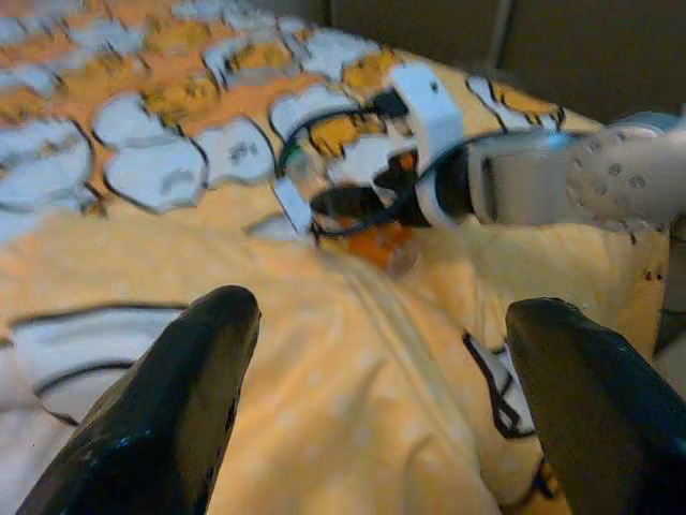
- Tell me the distance from the viewpoint to point (239, 378). (in millimeters) Digits only.
= 94
- Tell me the distance from the viewpoint to point (266, 267). (in millimeters) Digits only.
= 304
- Tell me the distance from the viewpoint to point (321, 412). (in millimeters) Digits only.
= 247
- Tell me the distance from the viewpoint to point (80, 310). (in millimeters) Digits only.
= 272
- Tell me the distance from the viewpoint to point (86, 219). (in millimeters) Digits only.
= 345
- Tell me the distance from the viewpoint to point (223, 325). (in millimeters) Digits only.
= 83
